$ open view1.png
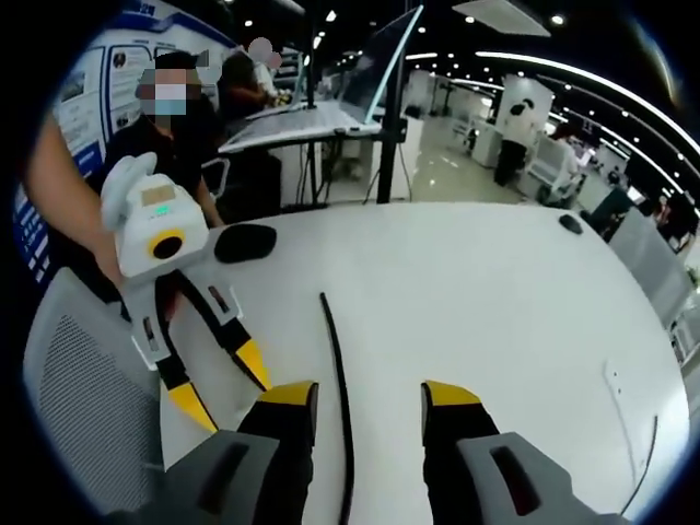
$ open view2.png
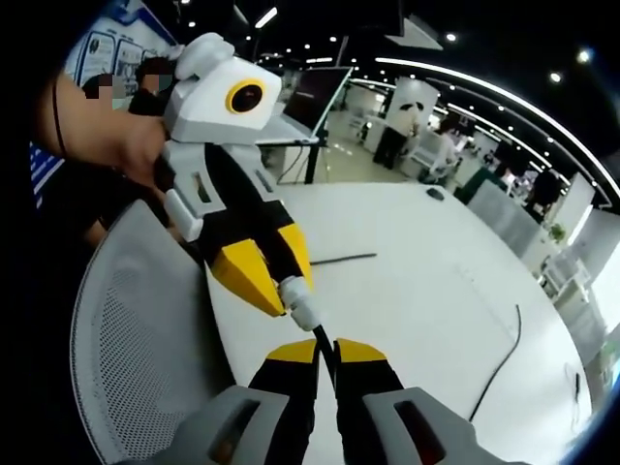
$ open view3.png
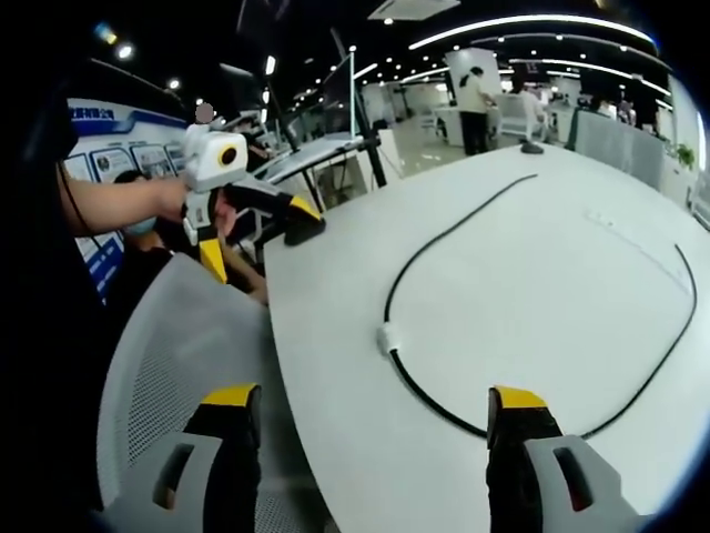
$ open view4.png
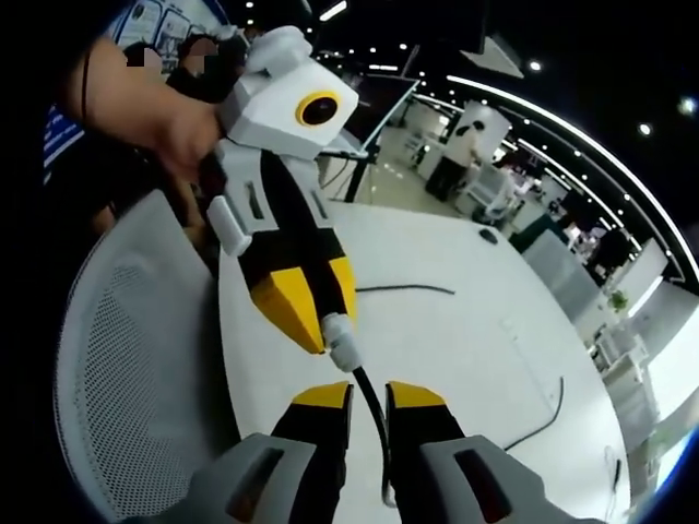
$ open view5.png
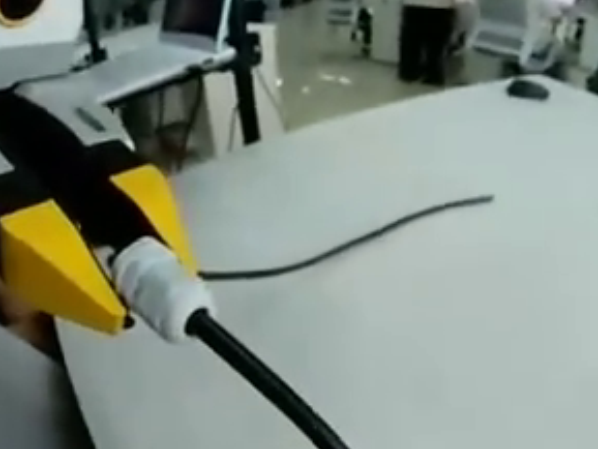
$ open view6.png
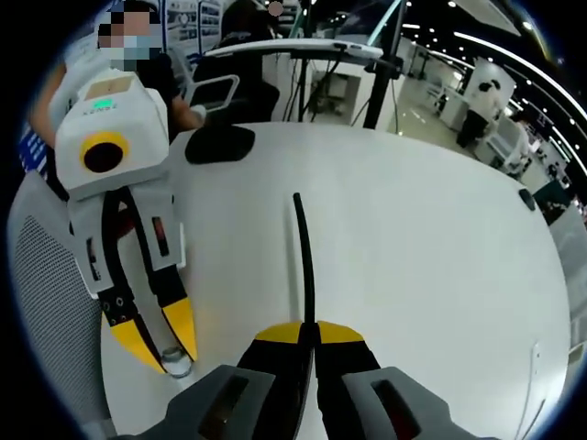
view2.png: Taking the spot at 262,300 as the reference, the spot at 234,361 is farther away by 4.7 in.
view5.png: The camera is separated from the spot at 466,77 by 134.1 in.
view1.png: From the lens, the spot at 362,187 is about 78.8 in away.
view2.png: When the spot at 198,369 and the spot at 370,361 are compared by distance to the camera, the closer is the spot at 370,361.
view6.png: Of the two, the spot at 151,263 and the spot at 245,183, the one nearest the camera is the spot at 151,263.
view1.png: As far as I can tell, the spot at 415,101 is 154.0 in from the camera.
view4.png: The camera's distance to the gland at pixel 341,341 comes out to 4.2 in.
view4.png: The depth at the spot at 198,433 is 6.4 in.
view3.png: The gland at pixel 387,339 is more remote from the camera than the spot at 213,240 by 1.8 in.
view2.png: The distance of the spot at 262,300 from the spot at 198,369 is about 8.5 in.
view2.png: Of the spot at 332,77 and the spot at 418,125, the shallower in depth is the spot at 332,77.
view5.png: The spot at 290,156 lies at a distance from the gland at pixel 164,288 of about 20.2 in.
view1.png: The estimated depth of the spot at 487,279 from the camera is 12.2 in.
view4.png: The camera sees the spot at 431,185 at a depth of 142.6 in.
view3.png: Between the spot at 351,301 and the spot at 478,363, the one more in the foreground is the spot at 478,363.
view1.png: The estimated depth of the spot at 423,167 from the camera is 112.6 in.
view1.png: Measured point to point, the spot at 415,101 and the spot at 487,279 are 207.7 in apart.
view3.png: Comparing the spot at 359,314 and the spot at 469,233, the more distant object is the spot at 469,233.
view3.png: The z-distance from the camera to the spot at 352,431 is 7.0 in.
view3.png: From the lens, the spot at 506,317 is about 8.7 in away.
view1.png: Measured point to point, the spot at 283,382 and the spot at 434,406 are 6.4 in apart.
